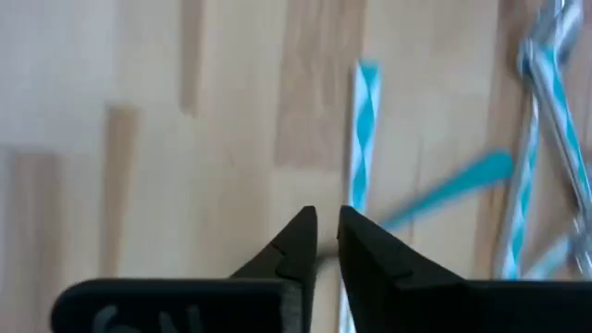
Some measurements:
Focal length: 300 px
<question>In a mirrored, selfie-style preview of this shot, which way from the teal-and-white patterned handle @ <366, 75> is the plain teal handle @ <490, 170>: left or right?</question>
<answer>Left.</answer>
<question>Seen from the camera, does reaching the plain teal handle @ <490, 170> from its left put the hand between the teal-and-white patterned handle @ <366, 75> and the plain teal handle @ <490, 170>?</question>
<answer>Yes.</answer>
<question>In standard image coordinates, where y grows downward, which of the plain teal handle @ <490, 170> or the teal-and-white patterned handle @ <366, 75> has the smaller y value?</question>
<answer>The teal-and-white patterned handle.</answer>
